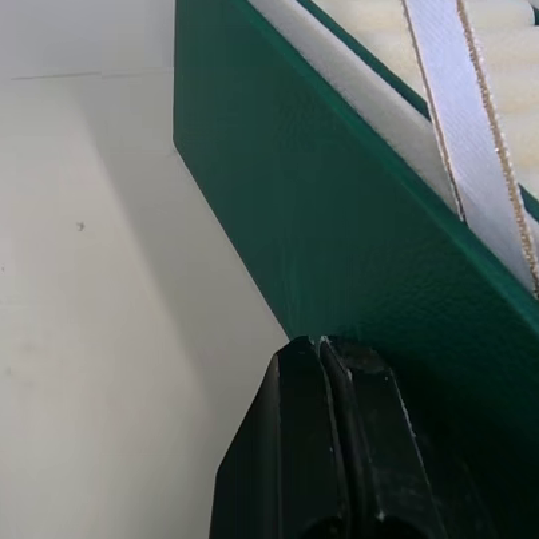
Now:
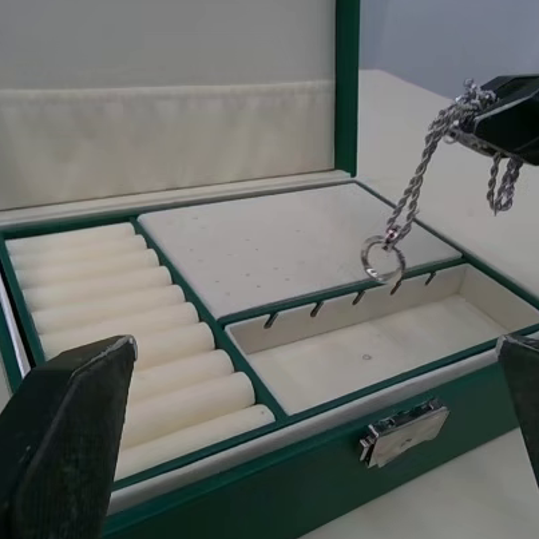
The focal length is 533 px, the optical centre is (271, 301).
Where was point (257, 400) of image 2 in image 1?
moved
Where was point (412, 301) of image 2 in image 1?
out of view
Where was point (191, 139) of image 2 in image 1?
out of view
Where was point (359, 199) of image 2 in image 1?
out of view
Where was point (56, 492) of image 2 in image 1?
on the gripper
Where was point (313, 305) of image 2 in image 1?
out of view
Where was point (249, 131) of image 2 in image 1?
out of view
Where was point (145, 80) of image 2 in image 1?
out of view
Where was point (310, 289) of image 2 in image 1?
out of view
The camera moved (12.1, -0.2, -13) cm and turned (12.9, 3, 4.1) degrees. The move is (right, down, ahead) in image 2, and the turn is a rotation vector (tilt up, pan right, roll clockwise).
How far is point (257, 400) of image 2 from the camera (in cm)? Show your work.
In image 1: it moved, so can't triangulate
Depth ≈ 18.1 cm
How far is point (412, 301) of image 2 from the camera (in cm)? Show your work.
In image 1: out of view, so can't triangulate
Depth ≈ 26.0 cm
